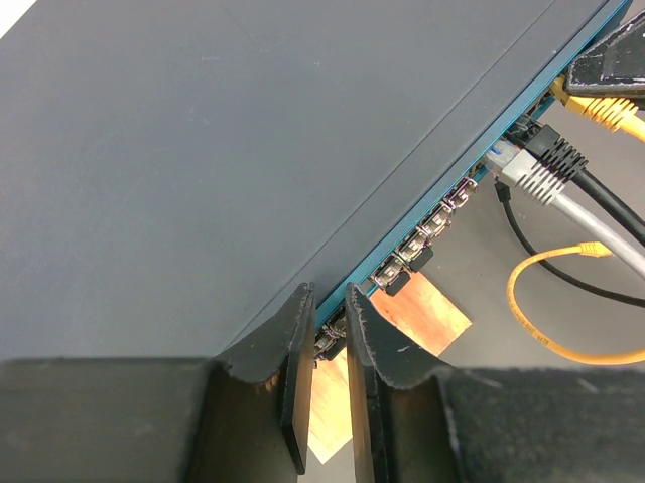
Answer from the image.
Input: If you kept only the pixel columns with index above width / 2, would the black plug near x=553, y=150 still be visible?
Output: yes
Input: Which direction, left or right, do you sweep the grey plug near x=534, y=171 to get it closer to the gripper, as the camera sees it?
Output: left
